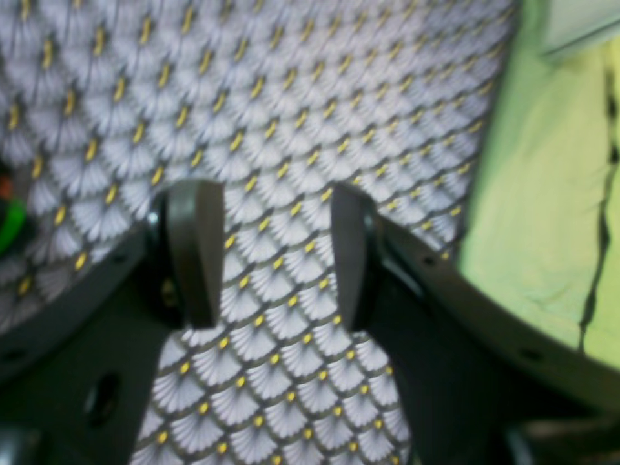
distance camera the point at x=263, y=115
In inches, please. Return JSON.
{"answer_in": 9.5}

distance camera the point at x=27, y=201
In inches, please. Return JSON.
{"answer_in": 6.9}

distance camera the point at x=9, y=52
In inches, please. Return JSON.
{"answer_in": 6.8}

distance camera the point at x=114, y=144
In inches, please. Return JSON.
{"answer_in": 7.7}

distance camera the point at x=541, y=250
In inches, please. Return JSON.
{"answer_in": 14.4}

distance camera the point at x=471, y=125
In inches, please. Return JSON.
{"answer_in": 13.2}

